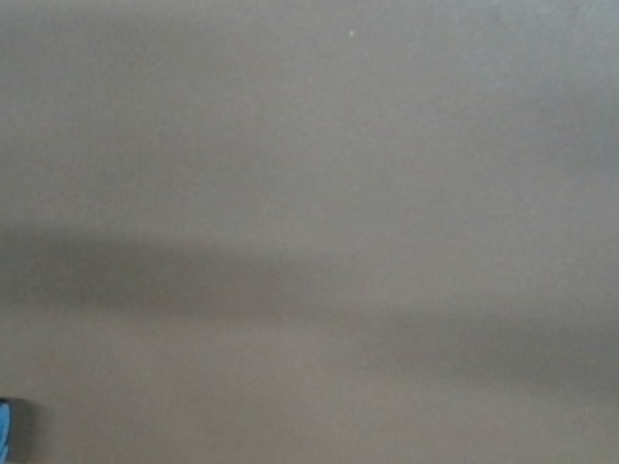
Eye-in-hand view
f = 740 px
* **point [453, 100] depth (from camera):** 28 cm
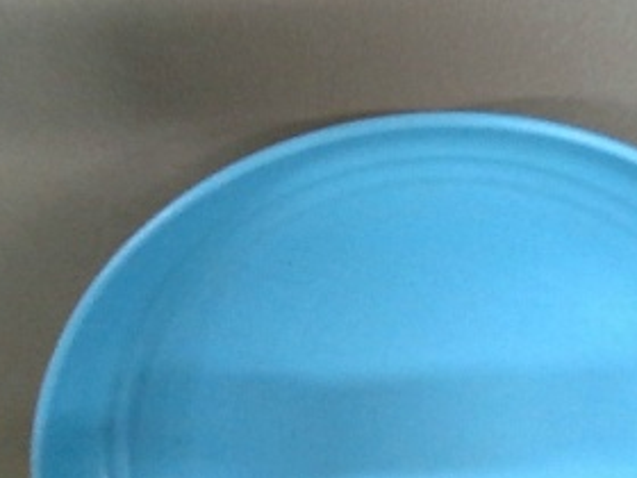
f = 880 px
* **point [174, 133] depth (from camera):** 21 cm
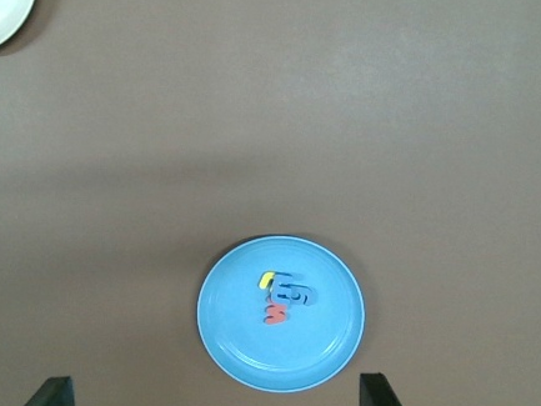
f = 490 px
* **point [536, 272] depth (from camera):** 57 cm
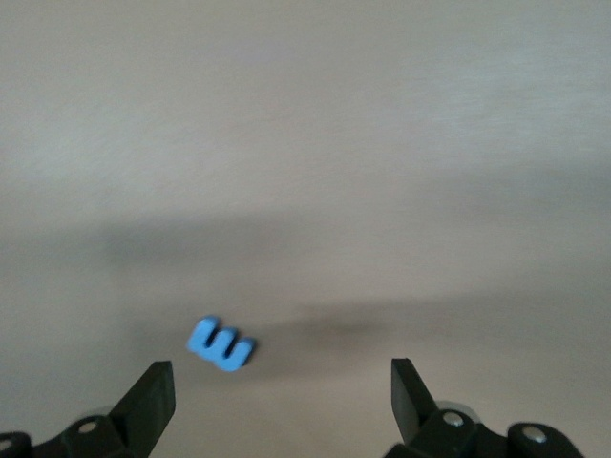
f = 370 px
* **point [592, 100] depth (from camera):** 20 cm
